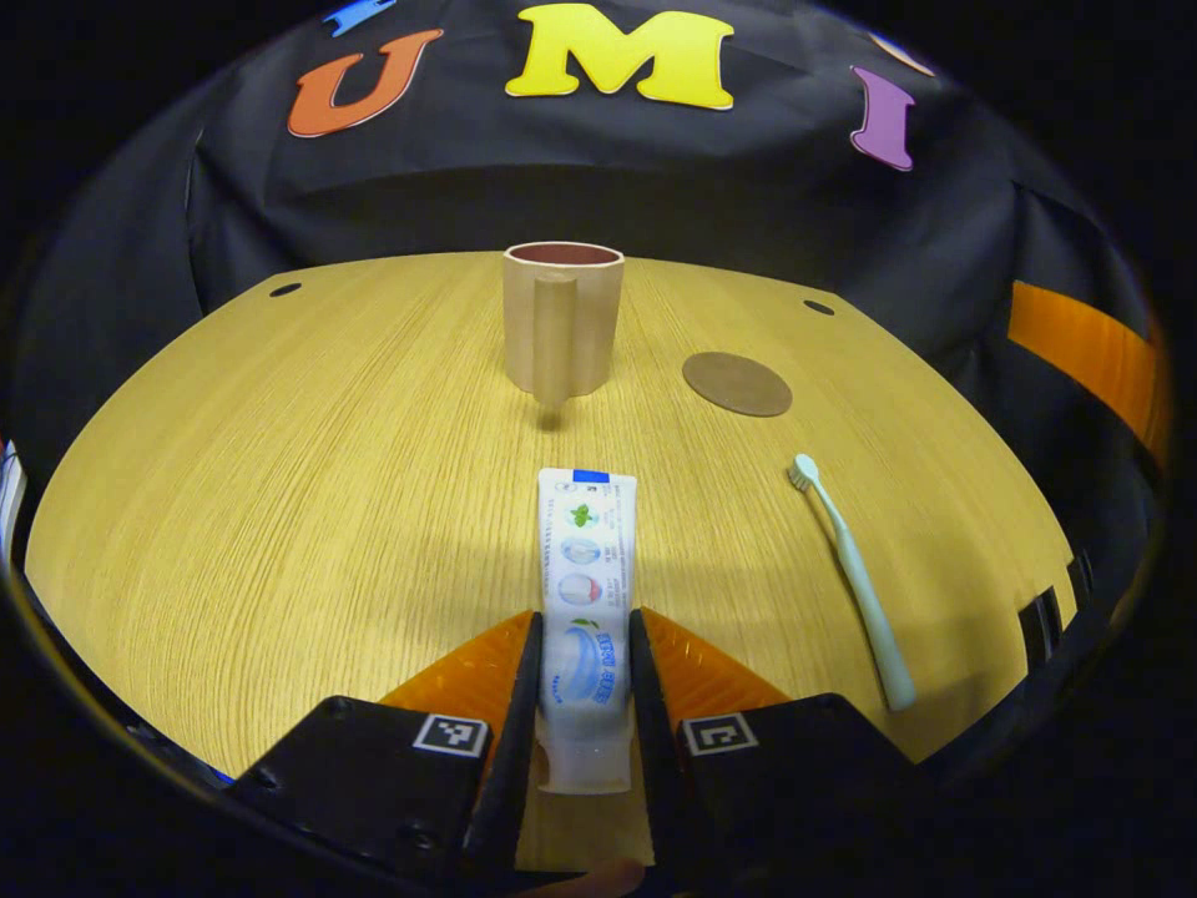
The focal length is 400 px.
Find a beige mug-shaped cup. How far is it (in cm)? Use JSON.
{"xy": [564, 372], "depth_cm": 20.9}
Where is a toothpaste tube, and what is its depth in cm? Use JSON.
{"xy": [586, 497], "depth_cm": 14.9}
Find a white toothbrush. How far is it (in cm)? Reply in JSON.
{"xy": [802, 472], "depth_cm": 20.2}
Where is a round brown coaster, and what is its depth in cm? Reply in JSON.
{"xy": [736, 382], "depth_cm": 28.5}
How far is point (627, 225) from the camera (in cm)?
50.7
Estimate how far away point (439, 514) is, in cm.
18.2
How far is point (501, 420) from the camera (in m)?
0.234
